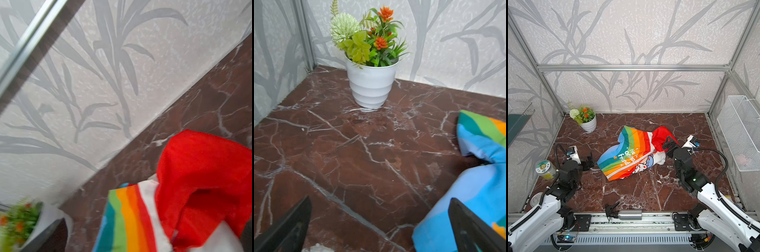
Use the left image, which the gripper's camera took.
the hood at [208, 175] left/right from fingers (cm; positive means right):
10
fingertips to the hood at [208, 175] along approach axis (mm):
180
